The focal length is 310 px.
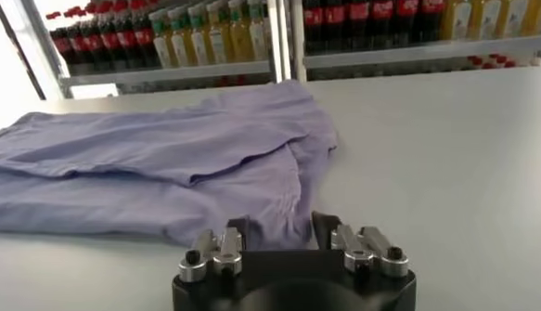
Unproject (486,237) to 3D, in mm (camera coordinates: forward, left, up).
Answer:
(213, -153, -58)

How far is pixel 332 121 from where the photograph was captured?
1.332 feet

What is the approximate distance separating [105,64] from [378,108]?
46.02 inches

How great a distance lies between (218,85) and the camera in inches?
52.16

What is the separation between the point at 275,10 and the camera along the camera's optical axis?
0.878m

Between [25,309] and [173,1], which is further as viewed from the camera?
[173,1]

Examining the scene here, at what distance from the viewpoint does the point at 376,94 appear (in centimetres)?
46.9

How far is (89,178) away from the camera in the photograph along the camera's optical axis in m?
0.346

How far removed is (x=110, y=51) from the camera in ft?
3.864

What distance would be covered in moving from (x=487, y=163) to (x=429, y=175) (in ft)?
0.194

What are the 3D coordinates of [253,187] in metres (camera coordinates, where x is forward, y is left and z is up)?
(0.287, 0.015, -0.030)

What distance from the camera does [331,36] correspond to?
3.287 ft

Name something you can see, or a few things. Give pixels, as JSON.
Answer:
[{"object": "hem", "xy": [277, 228]}]

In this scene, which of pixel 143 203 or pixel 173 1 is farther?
pixel 173 1

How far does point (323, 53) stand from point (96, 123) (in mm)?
749

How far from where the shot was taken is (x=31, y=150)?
16.26 inches

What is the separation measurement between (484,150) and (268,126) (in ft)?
0.777

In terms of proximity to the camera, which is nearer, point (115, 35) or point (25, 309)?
point (25, 309)
